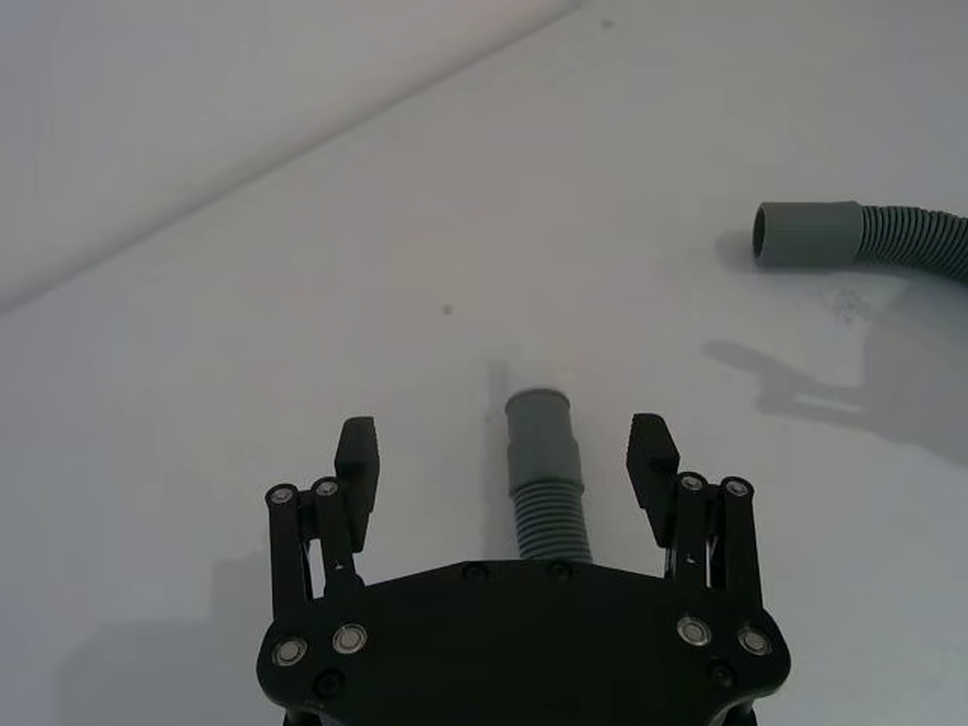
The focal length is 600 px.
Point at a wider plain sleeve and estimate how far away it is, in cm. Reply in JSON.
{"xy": [802, 236], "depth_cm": 26.9}
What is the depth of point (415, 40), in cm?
39.7
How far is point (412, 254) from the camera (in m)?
0.308
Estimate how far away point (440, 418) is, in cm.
25.4
